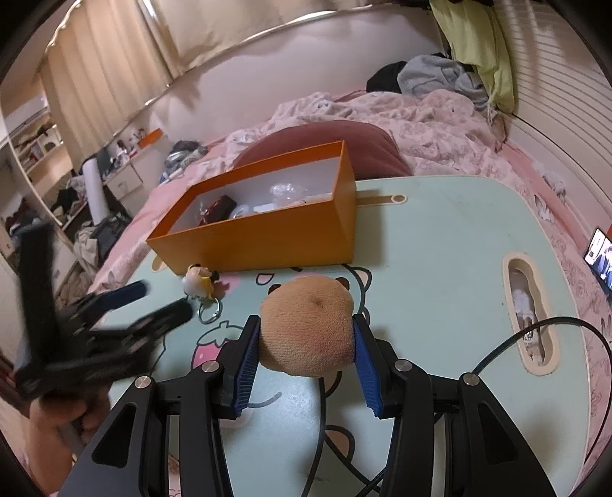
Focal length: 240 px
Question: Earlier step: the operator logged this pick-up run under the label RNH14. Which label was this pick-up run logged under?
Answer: The run was logged under the label RNH14.

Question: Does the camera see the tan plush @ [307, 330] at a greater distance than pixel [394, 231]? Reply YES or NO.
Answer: NO

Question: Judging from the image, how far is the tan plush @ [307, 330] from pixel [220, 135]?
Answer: 62.3 inches

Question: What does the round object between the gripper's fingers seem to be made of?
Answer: It seems to be made of soft, fuzzy fabric, like a stuffed toy.

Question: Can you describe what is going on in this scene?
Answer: A black gripper is holding a round item above a small table with cartoon drawings on it, set up on a bed. An open box with a few things inside sits at the back of the table, and a small keychain lies near it. Curtains and cluttered shelves can be seen in the background.

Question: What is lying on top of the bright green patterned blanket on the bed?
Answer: The patterned blanket is pink, not green.

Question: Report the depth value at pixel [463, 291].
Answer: 5.7 inches

